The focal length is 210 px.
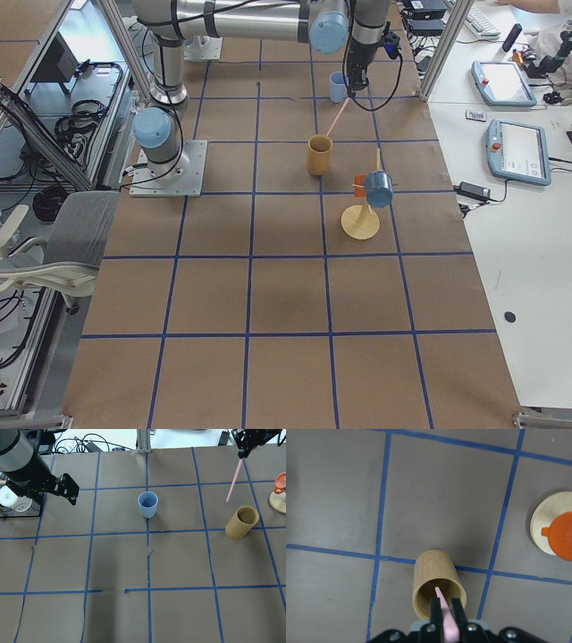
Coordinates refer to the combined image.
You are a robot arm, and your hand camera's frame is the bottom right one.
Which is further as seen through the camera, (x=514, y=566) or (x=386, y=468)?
(x=514, y=566)

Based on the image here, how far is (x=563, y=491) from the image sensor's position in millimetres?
416

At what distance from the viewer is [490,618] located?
47.5cm

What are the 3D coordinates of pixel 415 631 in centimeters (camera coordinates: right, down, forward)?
(-0.8, 5.5, 11.9)

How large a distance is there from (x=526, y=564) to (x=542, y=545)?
0.176 ft

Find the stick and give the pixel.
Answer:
[449, 625]

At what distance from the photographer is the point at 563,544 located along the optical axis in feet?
1.146

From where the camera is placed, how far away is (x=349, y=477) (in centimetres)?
39.7

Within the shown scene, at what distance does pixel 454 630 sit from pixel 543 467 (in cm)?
40.4

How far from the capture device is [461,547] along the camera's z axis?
0.438 metres

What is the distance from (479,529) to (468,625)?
33.2cm

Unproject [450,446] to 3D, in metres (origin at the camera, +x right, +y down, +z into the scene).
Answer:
(0.039, -0.170, 0.393)

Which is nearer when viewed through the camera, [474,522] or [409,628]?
[474,522]

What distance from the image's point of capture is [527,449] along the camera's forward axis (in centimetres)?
39.7

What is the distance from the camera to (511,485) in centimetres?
41.3

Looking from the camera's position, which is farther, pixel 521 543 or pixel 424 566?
pixel 521 543

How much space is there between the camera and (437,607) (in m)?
0.142

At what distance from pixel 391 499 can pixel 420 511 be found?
0.062 metres
